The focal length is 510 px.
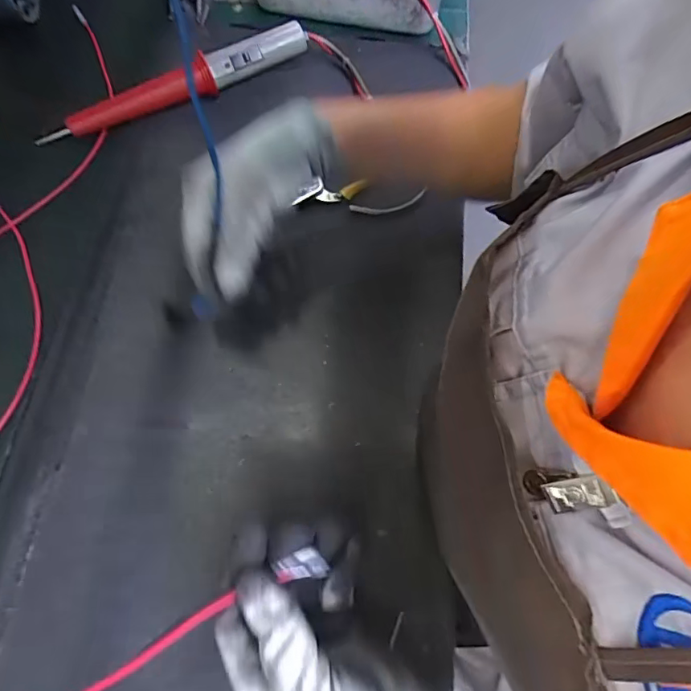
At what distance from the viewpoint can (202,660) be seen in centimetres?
33.7

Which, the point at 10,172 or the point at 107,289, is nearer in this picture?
the point at 107,289

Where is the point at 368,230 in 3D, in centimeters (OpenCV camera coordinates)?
(2.2, -11.0, 48.6)

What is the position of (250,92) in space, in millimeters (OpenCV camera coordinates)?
(-107, -283, 567)

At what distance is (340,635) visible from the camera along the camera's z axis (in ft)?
0.943

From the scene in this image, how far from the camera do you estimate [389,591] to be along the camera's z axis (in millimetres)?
365

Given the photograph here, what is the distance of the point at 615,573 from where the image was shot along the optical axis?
173 millimetres

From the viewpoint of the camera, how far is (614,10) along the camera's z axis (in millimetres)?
212

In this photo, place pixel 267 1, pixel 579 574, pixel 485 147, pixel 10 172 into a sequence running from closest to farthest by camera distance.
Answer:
pixel 579 574 < pixel 485 147 < pixel 10 172 < pixel 267 1

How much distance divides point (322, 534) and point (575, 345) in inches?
6.80

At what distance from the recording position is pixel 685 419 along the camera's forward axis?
174 mm

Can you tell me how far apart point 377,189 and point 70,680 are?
447 millimetres

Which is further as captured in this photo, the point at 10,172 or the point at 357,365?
the point at 10,172

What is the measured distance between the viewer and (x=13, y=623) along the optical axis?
0.347 metres

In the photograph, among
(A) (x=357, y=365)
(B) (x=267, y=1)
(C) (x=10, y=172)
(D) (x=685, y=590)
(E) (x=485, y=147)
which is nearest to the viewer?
(D) (x=685, y=590)

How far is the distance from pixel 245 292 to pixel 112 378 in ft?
0.461

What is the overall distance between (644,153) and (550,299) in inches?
2.54

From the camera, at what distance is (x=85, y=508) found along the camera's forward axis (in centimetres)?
37.7

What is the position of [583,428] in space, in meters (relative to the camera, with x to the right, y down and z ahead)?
(0.078, 0.027, 0.169)

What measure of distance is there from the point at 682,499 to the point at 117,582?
0.357 m

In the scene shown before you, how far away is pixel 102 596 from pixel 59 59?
63.9 centimetres

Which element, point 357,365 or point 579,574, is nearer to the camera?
point 579,574

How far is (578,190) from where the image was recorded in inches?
8.91
